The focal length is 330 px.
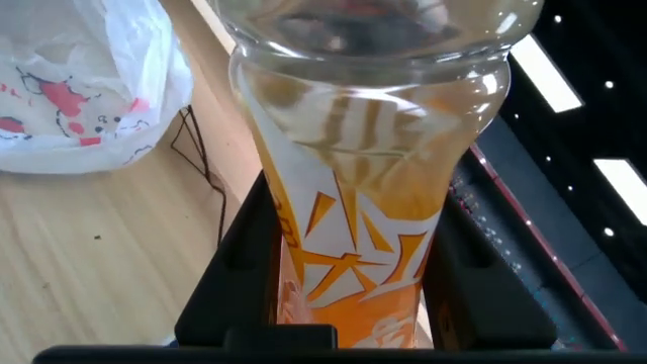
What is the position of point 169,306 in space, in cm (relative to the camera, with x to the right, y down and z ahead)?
(-14.4, 11.7, 32.0)

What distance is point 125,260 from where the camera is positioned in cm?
31.1

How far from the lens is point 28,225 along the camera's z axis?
0.836 feet

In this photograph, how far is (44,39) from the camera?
381 mm

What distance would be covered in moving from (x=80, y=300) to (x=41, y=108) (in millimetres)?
215

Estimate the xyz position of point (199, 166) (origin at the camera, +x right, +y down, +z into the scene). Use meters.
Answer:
(-0.199, -0.033, 0.555)

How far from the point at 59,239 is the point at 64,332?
0.255 ft

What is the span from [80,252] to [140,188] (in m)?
0.128

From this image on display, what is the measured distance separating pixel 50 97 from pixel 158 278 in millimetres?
232

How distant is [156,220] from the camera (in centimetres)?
38.2

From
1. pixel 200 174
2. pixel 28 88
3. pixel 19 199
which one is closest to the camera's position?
pixel 19 199

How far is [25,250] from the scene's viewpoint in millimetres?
242

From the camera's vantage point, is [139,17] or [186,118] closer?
[139,17]

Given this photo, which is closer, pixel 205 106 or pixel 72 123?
pixel 72 123

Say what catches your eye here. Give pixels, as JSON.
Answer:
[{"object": "bottle", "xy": [365, 218]}]

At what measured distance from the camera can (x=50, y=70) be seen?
0.371 metres

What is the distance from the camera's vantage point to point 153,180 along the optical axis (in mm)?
425

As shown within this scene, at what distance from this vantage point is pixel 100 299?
0.266m
